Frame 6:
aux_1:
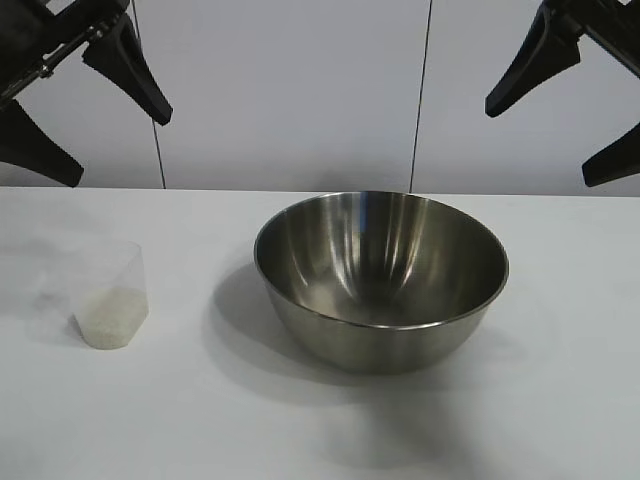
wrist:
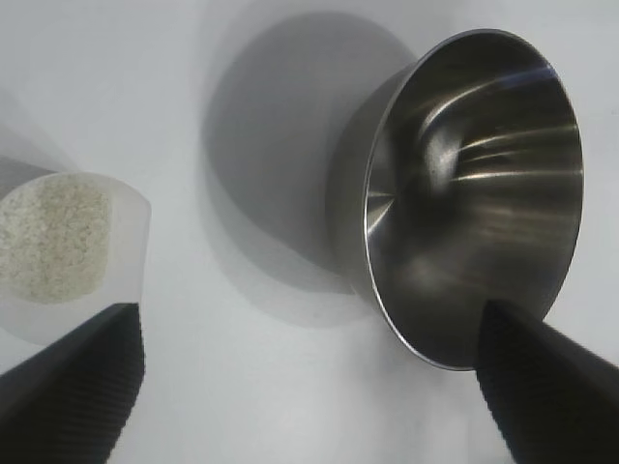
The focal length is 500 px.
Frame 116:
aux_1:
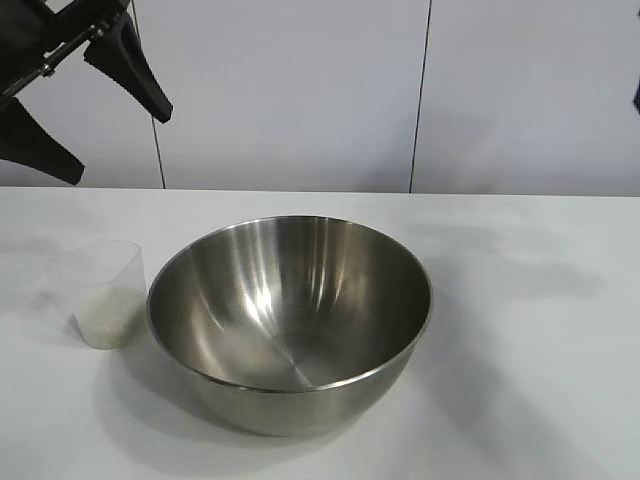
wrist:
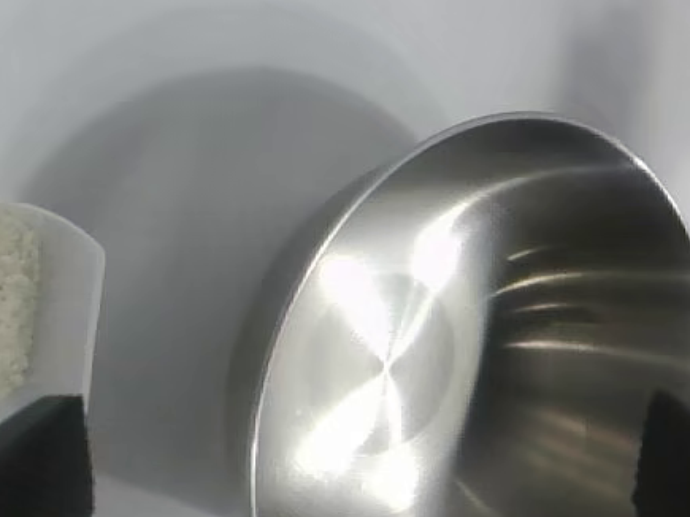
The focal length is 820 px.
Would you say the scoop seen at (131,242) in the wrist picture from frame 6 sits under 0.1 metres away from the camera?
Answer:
No.
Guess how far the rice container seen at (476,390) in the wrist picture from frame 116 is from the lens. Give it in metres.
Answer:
0.35 metres.
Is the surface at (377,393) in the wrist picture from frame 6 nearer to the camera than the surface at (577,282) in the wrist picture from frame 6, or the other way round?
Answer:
The surface at (377,393) in the wrist picture from frame 6.
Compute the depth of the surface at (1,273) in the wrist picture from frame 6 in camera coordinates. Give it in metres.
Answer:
0.24 metres.
